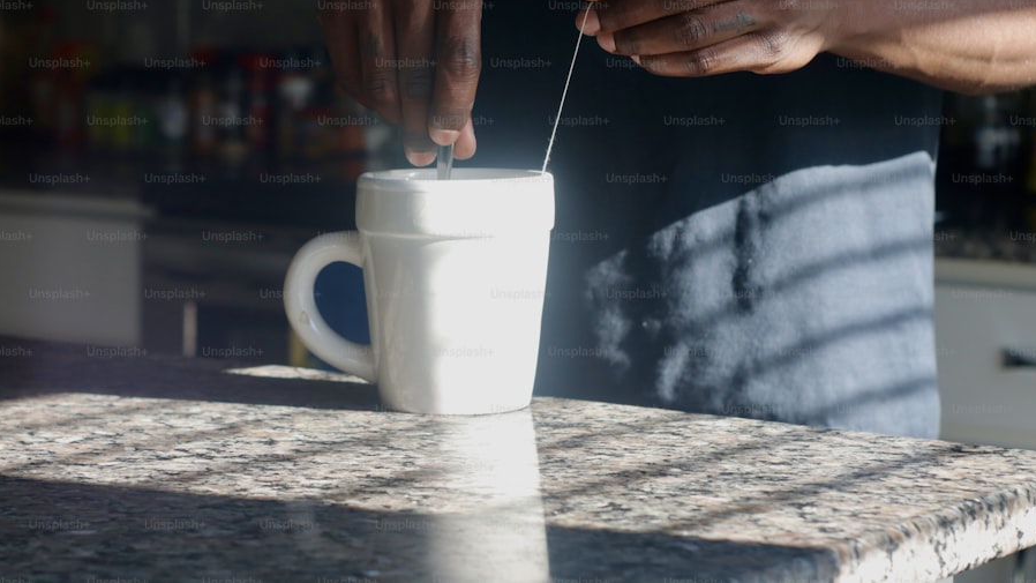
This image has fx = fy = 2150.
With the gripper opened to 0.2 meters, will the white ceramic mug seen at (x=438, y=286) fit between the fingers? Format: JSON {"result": true}
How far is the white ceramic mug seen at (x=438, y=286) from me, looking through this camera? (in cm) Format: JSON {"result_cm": 98.3}
